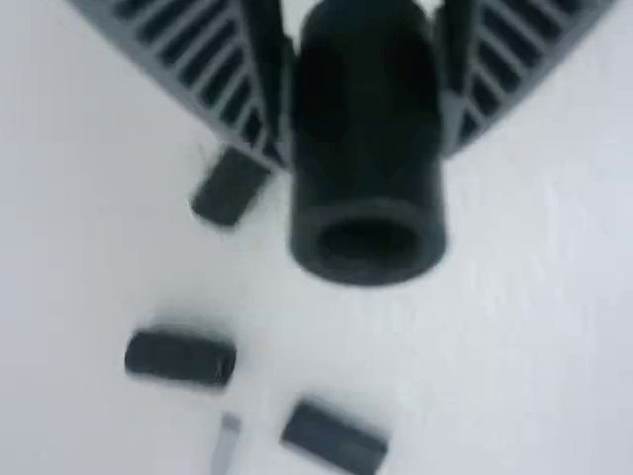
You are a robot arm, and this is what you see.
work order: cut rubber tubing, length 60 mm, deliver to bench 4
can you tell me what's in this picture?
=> a blurry view of a ribbed gripper holding a dark hollow cylinder above a white surface with a few dark pieces and a thin grey item on it.
Camera-to-black sleeve at (367, 179) range?
=> approximately 5.3 cm
Give the depth of point (356, 150) relative to the camera.
=> approximately 5.5 cm
Camera-to-point (119, 341) range?
=> approximately 25.8 cm
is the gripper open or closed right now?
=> it looks closed around something.
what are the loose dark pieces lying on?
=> a plain white surface
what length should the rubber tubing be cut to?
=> it should be cut to 60 mm.
